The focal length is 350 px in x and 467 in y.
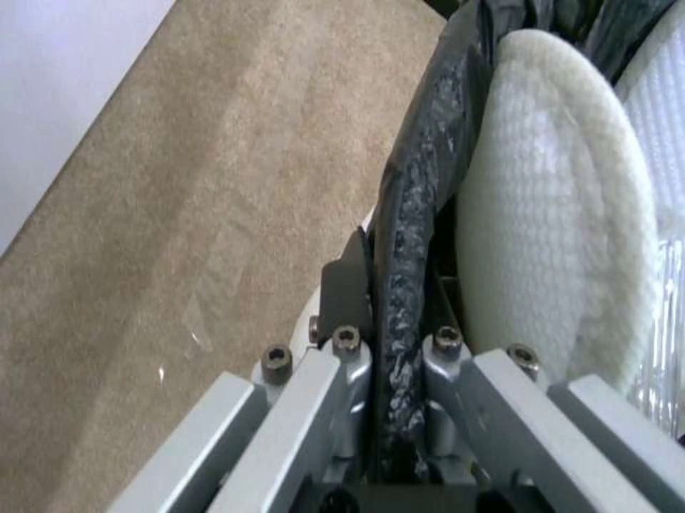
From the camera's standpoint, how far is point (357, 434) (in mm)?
95

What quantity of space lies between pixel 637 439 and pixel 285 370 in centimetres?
7.6

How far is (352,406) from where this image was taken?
93 millimetres

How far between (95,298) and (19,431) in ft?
0.39

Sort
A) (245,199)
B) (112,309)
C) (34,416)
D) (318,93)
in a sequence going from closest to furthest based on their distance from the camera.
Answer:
1. (34,416)
2. (112,309)
3. (245,199)
4. (318,93)

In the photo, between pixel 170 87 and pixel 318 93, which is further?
pixel 318 93

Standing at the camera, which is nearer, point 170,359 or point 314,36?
point 170,359

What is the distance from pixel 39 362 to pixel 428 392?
0.45m

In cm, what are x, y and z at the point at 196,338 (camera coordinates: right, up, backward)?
(-18.5, -7.9, -44.9)

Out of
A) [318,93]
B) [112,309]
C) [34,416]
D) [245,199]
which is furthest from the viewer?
[318,93]

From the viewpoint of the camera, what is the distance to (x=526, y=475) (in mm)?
69

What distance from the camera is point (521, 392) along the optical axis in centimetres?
7.5

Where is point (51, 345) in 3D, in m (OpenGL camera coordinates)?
(-0.321, -0.074, -0.386)

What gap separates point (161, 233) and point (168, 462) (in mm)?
457

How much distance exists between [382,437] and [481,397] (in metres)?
0.03

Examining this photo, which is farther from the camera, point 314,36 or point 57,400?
point 314,36

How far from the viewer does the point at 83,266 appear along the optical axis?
0.42m

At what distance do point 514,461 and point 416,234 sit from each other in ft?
0.17

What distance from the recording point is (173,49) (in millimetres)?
563

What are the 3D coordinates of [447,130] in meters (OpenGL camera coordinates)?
(0.036, 0.032, -0.118)

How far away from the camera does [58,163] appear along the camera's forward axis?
1.389 ft

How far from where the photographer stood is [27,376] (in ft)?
1.22

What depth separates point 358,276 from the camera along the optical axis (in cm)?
11.7
